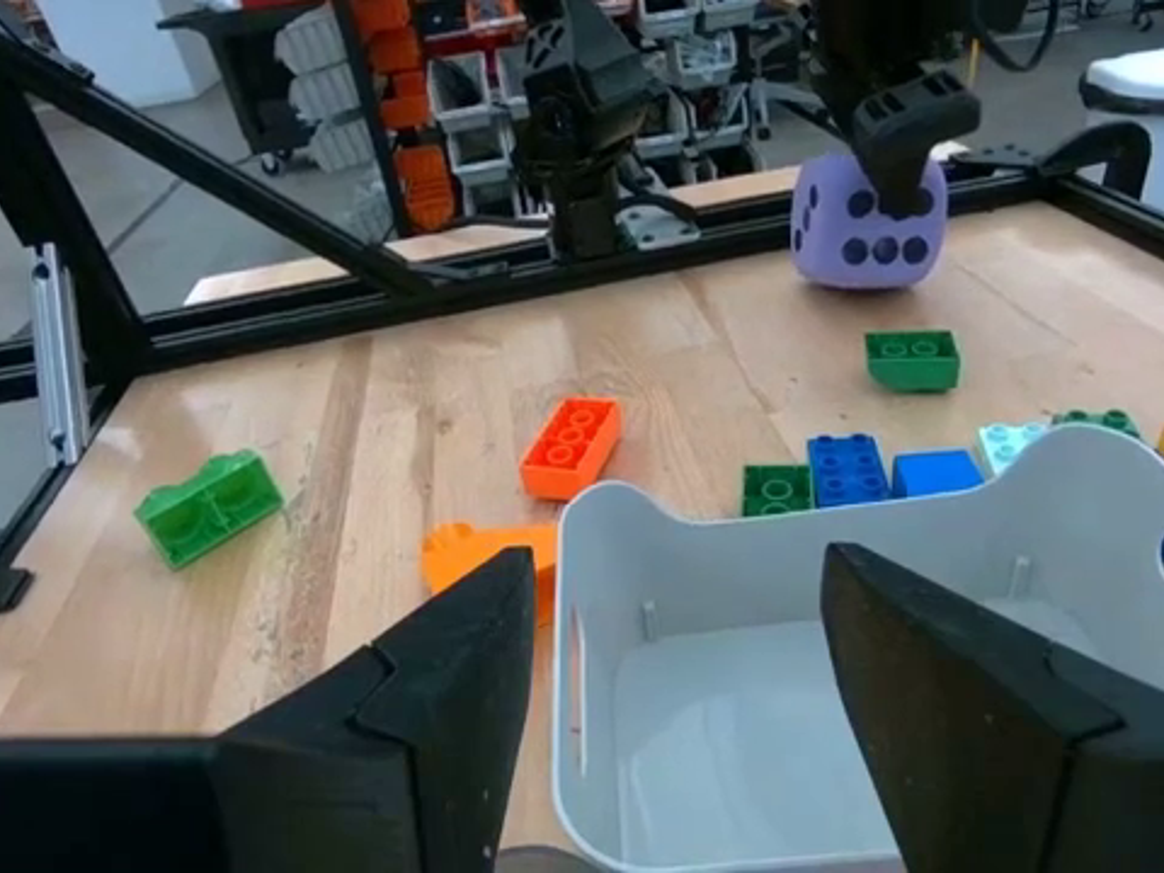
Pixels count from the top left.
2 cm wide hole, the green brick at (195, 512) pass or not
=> No.
